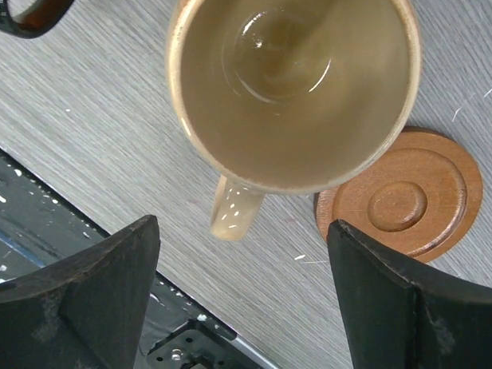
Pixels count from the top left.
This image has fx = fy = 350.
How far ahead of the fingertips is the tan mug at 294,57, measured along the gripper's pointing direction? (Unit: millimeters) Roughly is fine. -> 97
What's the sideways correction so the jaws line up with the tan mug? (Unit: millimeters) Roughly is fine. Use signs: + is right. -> 29
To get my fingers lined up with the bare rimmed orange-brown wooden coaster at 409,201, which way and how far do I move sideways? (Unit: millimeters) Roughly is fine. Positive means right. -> 113
